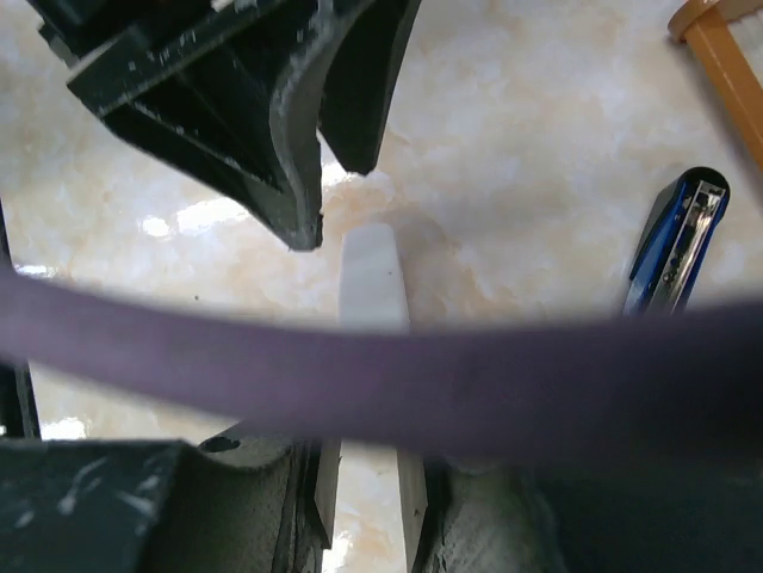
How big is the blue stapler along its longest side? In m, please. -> roughly 0.082 metres
